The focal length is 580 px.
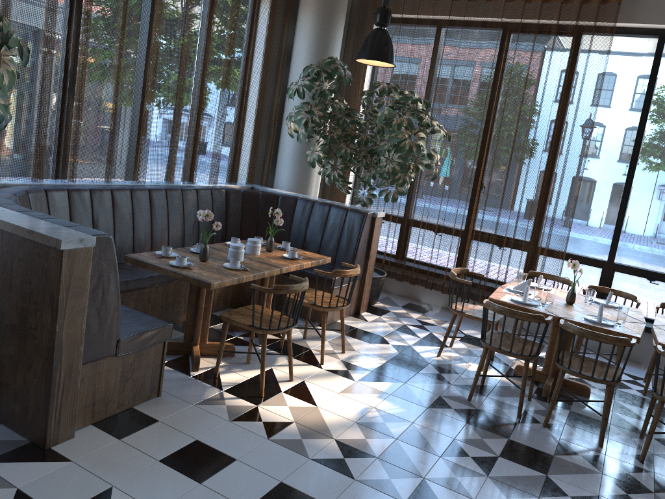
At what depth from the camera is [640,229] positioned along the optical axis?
637 centimetres

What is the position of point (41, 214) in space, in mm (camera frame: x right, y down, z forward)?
(-1729, -65, 3415)

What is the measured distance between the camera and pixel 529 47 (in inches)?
252

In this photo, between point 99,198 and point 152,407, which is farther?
point 99,198

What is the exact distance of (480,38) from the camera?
22.1 ft

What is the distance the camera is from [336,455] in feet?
11.3

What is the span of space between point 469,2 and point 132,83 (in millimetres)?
3933

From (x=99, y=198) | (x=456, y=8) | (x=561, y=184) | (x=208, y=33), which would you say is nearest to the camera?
(x=99, y=198)

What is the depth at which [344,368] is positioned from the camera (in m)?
4.79

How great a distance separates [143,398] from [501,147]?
478 centimetres

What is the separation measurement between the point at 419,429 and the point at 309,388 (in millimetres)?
868

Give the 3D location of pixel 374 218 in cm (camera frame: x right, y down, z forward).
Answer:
(45, -7, 624)

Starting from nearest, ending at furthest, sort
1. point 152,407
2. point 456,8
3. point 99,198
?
point 152,407, point 99,198, point 456,8

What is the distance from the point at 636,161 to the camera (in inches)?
246

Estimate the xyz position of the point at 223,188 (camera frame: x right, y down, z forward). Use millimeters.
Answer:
(-1195, -395, 6285)

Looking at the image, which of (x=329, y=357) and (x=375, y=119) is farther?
(x=375, y=119)

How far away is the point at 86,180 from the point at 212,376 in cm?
215

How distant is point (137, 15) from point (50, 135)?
136 cm

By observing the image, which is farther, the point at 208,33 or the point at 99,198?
the point at 208,33

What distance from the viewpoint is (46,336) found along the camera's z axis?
299cm

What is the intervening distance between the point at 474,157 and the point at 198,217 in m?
3.61

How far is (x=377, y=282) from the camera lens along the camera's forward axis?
22.1 feet

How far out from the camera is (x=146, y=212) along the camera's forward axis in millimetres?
5273
